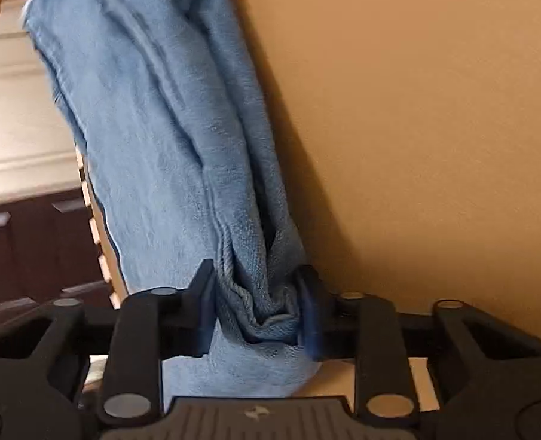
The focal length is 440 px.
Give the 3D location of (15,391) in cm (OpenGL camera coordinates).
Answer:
(-4.0, -2.8, -5.9)

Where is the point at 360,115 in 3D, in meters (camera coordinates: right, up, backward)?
(0.029, 0.033, -0.138)

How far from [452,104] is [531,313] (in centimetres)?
6.0

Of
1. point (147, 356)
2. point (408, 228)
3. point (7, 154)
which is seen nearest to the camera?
point (147, 356)

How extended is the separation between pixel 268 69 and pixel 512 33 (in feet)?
0.299

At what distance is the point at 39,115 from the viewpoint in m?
1.007

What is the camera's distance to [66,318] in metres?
0.081

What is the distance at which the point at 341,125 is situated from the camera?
0.479ft

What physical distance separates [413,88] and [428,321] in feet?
0.216

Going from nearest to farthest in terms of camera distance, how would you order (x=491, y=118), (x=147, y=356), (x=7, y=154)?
(x=147, y=356), (x=491, y=118), (x=7, y=154)

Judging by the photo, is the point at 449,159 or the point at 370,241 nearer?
the point at 449,159

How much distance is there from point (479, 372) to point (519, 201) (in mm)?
52

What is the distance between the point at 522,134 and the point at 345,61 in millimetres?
64

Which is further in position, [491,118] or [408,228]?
[408,228]

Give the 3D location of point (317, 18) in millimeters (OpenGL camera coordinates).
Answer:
(16, 68, -140)

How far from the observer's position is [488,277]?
0.113m

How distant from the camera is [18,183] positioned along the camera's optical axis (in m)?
1.054

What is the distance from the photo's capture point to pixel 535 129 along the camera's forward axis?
0.092 m

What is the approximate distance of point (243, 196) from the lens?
0.148 meters

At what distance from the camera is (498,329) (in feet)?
0.265

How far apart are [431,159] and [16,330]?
11.3 cm

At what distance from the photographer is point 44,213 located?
5.381 ft

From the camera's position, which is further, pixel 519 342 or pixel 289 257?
pixel 289 257
